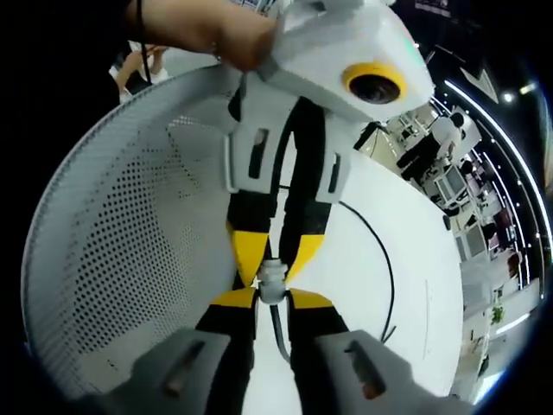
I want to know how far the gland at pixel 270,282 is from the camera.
About 112 mm
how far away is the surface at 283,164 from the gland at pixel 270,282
About 339 mm
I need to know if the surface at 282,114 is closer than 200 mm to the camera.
Yes
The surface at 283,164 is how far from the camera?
About 414 mm
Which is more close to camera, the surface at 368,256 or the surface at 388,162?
The surface at 368,256
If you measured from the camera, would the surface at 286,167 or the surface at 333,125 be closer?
The surface at 333,125
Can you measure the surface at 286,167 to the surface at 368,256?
About 281 mm
